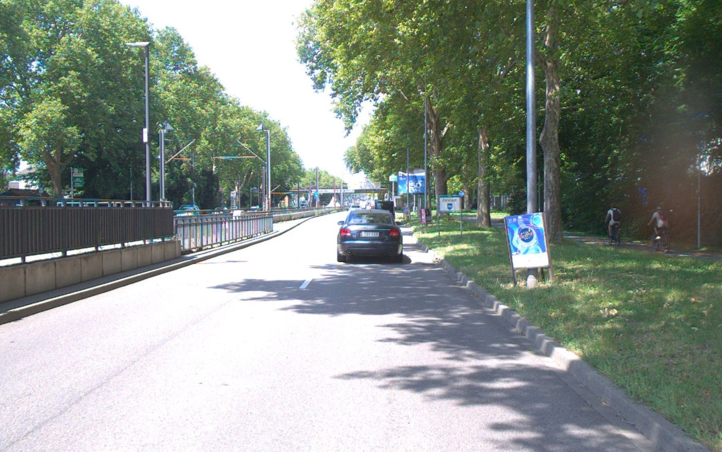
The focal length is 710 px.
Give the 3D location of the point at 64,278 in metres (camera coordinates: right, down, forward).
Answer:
(-4.85, 0.82, 11.82)

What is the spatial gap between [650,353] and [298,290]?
7.32 metres

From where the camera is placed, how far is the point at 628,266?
13.6 m

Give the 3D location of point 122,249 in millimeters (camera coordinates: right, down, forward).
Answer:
(-4831, 456, 14565)

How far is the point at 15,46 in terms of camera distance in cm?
4365

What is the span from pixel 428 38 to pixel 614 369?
11.7m

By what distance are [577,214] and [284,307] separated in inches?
1914

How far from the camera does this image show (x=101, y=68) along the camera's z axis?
227 feet

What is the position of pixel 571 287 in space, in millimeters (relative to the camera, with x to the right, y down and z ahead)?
(3048, 846, 10196)

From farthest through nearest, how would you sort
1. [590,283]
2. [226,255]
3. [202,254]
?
[226,255] → [202,254] → [590,283]

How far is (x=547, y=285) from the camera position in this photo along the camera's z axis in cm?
1102

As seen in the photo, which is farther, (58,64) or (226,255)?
(58,64)

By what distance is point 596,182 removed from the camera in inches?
1724

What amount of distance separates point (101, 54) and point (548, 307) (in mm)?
62129

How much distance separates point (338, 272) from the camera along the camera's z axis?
51.8 feet

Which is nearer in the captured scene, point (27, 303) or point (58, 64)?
point (27, 303)

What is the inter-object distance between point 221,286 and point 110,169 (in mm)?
65801

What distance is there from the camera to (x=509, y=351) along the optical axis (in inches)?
291

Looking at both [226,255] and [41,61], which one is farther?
[41,61]

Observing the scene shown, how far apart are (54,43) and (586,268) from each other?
5914 centimetres

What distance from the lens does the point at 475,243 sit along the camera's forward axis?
23.3 metres

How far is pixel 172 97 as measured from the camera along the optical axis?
7535 cm

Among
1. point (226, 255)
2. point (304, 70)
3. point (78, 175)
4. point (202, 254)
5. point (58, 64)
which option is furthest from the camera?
point (78, 175)
